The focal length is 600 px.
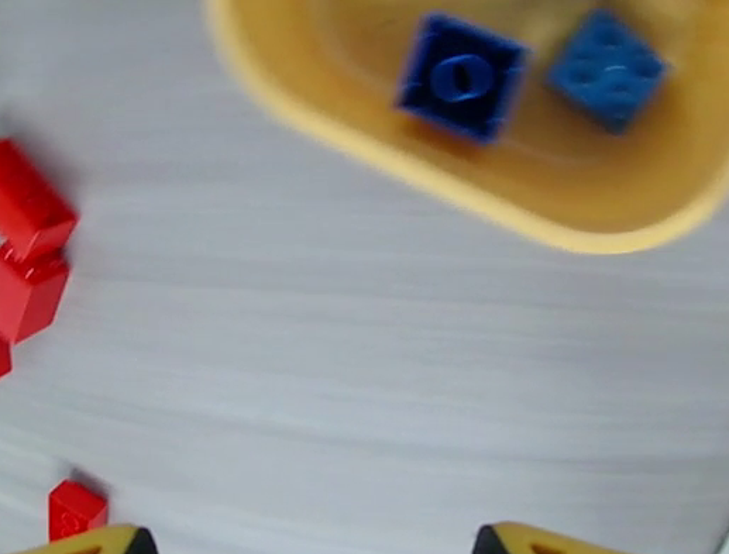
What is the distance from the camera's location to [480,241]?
0.222 metres

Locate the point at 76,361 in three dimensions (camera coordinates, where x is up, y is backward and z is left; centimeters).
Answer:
(-4.5, -28.3, 15.0)

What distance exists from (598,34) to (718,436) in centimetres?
17.6

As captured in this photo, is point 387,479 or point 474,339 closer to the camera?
point 474,339

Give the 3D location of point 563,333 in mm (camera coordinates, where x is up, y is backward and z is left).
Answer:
(-22, -224, -78)

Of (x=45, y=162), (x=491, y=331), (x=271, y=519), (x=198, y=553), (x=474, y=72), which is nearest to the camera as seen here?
(x=474, y=72)

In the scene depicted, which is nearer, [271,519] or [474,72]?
[474,72]

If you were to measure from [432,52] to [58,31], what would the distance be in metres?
0.181

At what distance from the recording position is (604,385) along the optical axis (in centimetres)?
22.6

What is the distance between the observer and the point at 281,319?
249 mm

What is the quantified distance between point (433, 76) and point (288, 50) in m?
0.048

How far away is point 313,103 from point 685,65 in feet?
0.439

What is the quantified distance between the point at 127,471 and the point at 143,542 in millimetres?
242

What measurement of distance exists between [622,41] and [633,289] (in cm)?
9.4

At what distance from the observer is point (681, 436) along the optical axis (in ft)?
0.735

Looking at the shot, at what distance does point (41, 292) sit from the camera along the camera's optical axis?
24.8 centimetres

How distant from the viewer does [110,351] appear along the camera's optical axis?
27.6 cm

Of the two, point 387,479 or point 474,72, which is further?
point 387,479

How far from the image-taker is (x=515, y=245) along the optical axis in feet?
0.719

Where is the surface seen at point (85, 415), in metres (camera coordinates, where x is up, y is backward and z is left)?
(-0.077, -0.293, 0.151)

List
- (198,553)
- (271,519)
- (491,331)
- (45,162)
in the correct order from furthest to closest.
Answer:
(198,553) → (271,519) → (45,162) → (491,331)

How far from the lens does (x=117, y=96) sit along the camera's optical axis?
0.237 meters

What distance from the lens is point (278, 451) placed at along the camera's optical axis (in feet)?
0.883
